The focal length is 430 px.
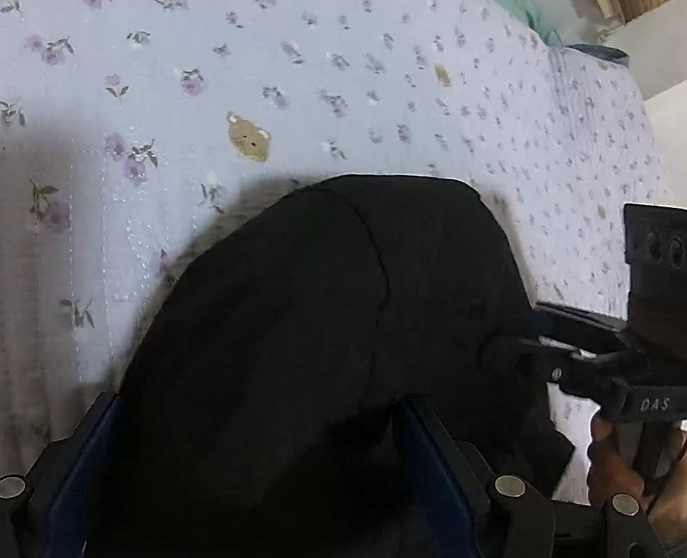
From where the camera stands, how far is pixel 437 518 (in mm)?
85

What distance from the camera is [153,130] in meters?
0.13

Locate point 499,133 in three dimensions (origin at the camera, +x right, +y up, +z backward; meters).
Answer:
(0.141, 0.125, -0.347)

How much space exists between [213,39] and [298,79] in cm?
4.5

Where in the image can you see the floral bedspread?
(65, 17)

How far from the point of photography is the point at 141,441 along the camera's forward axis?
0.315 ft

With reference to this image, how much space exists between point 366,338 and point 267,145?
0.09 metres

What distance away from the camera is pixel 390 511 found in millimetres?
113

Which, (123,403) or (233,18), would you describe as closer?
(123,403)

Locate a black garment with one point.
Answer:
(316, 365)

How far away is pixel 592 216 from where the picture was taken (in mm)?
523

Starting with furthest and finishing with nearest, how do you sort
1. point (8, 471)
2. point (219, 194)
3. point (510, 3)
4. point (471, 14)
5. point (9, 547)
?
point (510, 3) → point (471, 14) → point (219, 194) → point (8, 471) → point (9, 547)

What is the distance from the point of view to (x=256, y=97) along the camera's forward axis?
16.2 centimetres

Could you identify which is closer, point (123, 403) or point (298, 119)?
point (123, 403)

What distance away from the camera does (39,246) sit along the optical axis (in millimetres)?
98

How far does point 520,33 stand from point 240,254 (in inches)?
19.36

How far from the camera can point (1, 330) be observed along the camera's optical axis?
0.286 ft

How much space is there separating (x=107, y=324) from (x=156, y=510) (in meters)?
0.06

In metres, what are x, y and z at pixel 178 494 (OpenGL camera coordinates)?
(-0.038, -0.052, -0.089)
